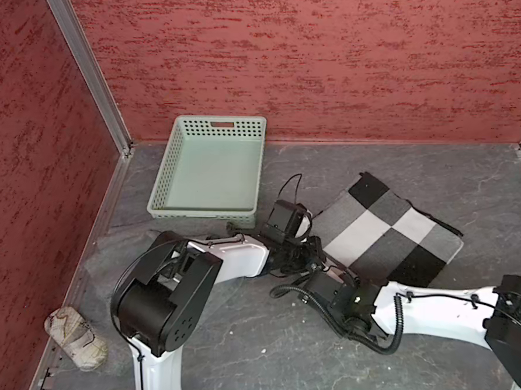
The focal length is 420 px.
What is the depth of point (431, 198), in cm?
111.8
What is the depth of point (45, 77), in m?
0.903
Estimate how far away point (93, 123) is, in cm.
111.3
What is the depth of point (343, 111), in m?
1.178
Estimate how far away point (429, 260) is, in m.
1.005
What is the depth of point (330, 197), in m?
1.113
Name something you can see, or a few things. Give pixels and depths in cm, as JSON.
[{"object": "pale green plastic basket", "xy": [209, 167], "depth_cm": 119.6}, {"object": "crumpled beige rag", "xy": [79, 340], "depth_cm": 83.8}]
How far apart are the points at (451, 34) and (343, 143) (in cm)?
42.5
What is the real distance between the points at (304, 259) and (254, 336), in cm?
19.2
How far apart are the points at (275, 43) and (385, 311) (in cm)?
68.3
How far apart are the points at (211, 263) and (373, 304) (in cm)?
24.9
